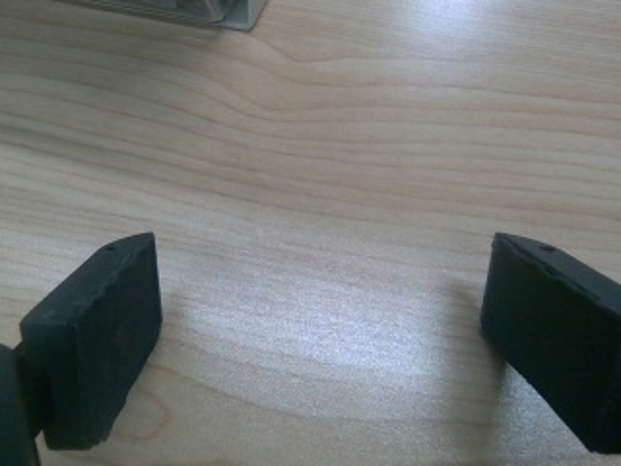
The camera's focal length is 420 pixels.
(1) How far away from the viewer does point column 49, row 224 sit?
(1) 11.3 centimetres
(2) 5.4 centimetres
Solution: 1
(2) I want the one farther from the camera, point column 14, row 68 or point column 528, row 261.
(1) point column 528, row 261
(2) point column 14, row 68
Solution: 2
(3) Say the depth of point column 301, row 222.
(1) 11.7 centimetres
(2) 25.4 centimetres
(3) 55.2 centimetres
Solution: 1
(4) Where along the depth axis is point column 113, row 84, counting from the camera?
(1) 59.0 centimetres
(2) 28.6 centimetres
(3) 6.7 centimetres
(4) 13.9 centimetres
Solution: 4
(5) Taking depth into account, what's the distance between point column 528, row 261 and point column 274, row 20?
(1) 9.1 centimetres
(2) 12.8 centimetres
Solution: 2
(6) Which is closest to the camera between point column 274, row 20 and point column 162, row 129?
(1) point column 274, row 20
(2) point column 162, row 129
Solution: 2
